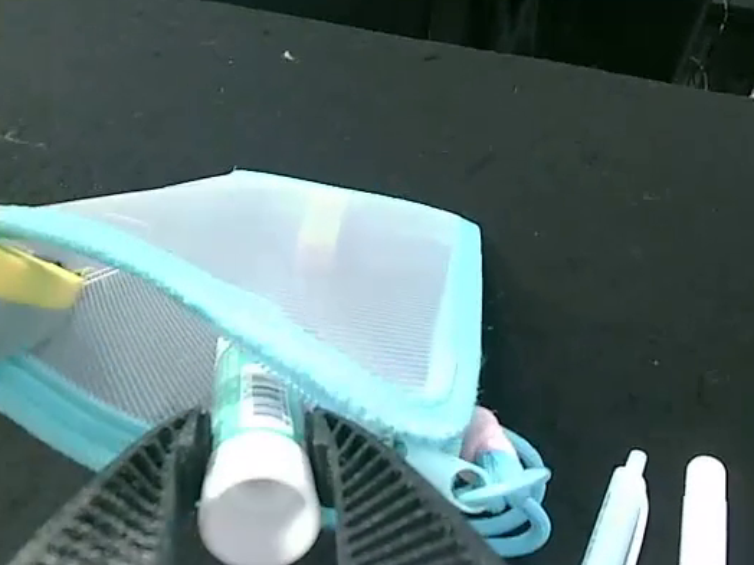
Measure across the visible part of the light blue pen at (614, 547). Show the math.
Physical size ≈ 1.6 cm
Edge pixels: (591, 540), (637, 555)
Apparent size = √((637 − 591)² + (555 − 540)²) = 48 px
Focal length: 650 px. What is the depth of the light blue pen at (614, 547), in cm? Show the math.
Depth = focal length × physical size / apparent size = 650 × 1.6 / 48 = 21.7 cm
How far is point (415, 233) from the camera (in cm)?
28.0
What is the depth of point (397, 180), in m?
0.34
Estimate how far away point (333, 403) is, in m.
0.14
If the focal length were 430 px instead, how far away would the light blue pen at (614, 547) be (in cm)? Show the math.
Depth = focal length × physical size / apparent size = 430 × 1.6 / 48 = 14.3 cm
